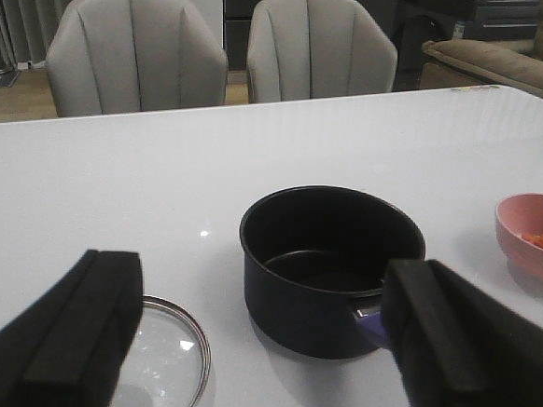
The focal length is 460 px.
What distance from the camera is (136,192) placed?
0.645m

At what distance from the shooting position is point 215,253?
0.530m

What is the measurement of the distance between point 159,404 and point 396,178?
48.0 centimetres

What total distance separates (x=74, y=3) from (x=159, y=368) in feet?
3.765

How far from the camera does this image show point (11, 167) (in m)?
0.689

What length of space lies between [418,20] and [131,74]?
1503mm

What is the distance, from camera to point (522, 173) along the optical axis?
733 mm

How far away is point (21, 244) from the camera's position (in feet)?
1.763

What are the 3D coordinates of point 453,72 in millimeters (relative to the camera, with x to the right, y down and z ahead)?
(701, -507, 1757)

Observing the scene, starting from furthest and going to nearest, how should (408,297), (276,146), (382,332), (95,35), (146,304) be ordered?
(95,35)
(276,146)
(146,304)
(382,332)
(408,297)

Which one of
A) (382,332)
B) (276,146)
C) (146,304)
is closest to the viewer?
(382,332)

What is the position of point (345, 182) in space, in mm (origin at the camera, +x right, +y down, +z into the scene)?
(112, -33, 691)

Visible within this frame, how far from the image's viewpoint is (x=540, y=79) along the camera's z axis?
1475 millimetres

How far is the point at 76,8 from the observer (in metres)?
1.199

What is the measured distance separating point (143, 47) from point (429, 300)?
1343mm

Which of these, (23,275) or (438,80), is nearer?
(23,275)

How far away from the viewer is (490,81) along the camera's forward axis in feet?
5.285

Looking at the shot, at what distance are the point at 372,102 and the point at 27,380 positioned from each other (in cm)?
99.1

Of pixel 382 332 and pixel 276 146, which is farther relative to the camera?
pixel 276 146

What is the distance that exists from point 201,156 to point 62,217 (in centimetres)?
23.9

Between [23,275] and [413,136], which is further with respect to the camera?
[413,136]

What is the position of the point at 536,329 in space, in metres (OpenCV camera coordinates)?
(0.044, 0.021, 0.079)

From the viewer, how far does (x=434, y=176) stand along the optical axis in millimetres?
717
